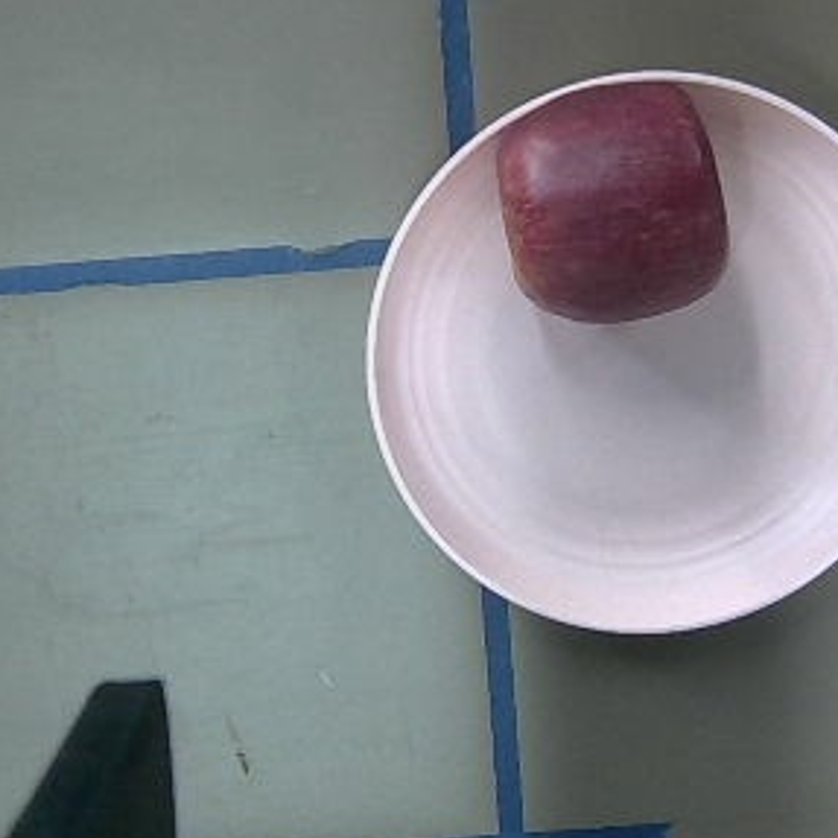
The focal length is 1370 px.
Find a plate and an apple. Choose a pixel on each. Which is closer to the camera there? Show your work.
Plate: at (661, 474), depth ≈ 49.7 cm
Apple: at (614, 211), depth ≈ 40.2 cm
Depths: 40.2 < 49.7
Closer: apple
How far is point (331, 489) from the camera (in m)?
0.504
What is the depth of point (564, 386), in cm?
49.1
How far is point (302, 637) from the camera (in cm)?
51.6
